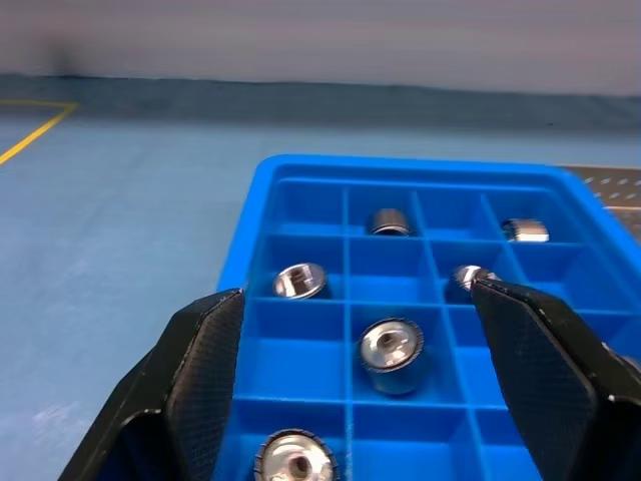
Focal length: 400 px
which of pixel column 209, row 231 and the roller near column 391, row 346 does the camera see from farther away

pixel column 209, row 231

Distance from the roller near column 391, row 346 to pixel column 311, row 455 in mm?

Just about 69 mm.

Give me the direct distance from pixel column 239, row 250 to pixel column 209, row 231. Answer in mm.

I get 107 mm.

